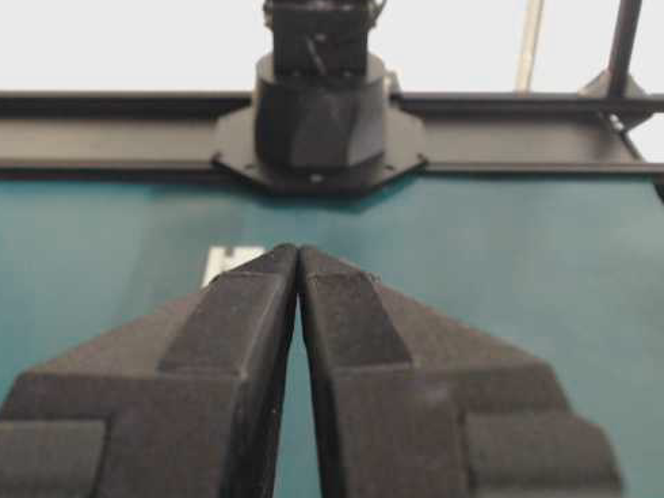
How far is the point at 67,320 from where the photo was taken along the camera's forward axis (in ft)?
2.089

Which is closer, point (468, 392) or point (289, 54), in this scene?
point (468, 392)

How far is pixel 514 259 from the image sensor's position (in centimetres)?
71.9

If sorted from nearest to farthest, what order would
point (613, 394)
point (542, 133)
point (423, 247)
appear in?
point (613, 394), point (423, 247), point (542, 133)

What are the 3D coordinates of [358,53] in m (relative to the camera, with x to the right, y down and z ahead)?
(0.023, -0.168, 0.737)

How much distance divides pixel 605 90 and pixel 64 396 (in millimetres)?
993

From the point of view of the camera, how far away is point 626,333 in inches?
25.13

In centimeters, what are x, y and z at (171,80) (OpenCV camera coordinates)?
(-21.2, -22.2, 113.2)

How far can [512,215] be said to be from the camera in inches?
30.83

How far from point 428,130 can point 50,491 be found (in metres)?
0.884

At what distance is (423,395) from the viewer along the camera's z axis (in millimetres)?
93

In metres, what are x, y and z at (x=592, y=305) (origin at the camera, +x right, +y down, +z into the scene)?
(0.201, 0.044, 0.667)

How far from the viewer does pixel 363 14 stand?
708 millimetres

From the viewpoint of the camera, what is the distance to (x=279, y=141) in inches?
31.09

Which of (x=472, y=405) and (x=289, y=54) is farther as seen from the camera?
(x=289, y=54)

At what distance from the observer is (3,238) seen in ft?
2.412

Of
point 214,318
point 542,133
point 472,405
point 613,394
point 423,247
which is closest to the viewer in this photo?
point 472,405

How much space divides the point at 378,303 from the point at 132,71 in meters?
1.063

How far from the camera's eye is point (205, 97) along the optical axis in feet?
3.190

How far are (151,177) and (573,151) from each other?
436 mm

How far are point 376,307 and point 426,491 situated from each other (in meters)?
0.040

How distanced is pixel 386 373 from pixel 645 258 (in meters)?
0.677

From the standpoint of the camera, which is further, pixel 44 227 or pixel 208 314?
pixel 44 227
